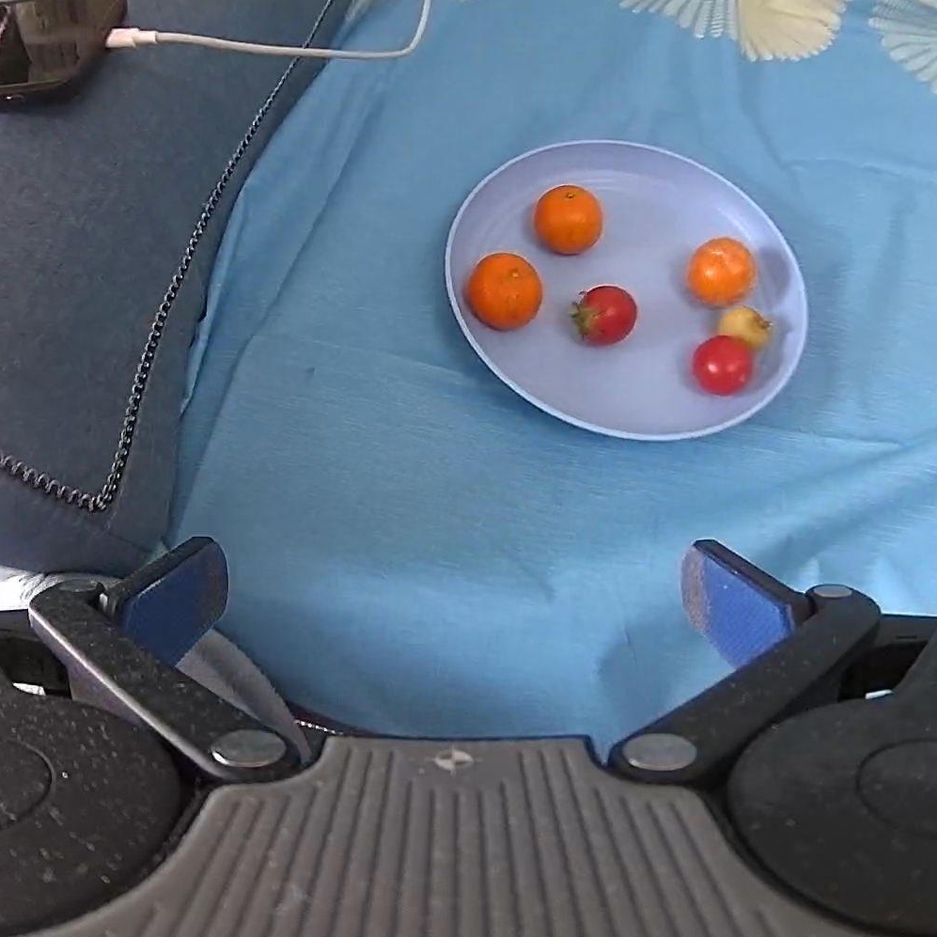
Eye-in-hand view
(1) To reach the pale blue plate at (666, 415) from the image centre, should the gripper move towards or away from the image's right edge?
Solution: Towards
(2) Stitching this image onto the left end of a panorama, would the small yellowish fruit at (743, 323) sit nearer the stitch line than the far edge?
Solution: Yes
